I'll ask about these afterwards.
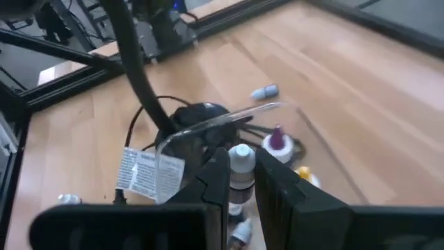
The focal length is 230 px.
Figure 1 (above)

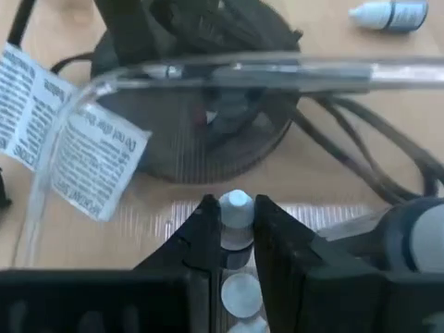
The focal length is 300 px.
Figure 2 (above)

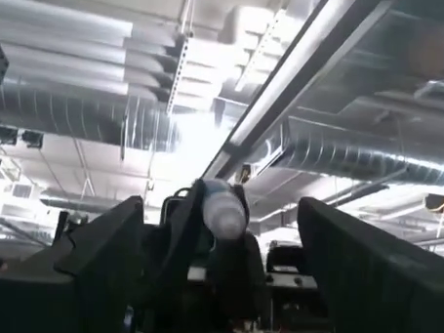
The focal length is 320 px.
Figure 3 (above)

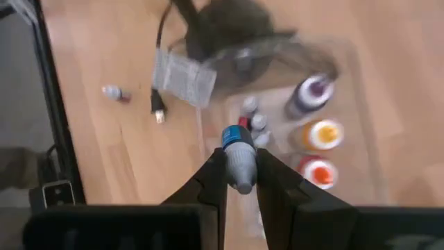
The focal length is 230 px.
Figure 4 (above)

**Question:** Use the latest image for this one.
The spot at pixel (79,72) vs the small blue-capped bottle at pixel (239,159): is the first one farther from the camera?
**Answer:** Yes

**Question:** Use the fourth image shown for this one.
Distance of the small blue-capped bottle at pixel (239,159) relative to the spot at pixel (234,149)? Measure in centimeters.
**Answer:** It comes to 0.6 cm.

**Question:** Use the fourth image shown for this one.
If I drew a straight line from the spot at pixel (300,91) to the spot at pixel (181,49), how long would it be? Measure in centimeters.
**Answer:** I'd say 20.7 cm.

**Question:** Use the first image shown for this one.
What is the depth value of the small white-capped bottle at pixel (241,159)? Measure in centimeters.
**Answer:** Estimated at 10.4 cm.

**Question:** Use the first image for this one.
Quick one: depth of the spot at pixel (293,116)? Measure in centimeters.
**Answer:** Estimated at 35.4 cm.

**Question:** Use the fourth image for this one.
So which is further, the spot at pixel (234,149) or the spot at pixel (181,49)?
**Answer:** The spot at pixel (181,49) is further.

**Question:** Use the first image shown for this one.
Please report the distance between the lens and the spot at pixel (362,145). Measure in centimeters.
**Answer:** That's 29.9 cm.

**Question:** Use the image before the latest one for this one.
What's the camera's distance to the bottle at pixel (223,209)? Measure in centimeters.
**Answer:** It's roughly 13.9 cm from the lens.

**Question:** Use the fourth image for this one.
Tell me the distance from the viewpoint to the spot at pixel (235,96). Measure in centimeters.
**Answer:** About 32.8 cm.

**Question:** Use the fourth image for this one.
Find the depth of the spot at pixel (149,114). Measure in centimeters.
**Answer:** It's 35.3 cm away.

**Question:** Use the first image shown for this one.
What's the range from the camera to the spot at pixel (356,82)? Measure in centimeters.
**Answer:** Estimated at 37.3 cm.

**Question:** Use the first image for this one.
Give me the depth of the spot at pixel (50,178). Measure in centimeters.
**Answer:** 37.1 cm from the camera.

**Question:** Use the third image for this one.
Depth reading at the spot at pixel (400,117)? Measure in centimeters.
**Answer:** It's roughly 257.6 cm from the lens.

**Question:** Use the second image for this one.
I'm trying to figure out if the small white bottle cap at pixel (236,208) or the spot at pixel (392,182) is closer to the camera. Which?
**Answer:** The small white bottle cap at pixel (236,208).

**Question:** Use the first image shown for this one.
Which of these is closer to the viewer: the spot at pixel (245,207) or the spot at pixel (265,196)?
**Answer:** It looks like the spot at pixel (265,196) is nearer.

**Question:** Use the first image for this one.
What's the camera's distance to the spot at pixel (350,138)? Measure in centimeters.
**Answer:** It's roughly 30.9 cm from the lens.

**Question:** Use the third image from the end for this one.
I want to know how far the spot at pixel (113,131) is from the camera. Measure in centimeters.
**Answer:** 14.4 cm from the camera.

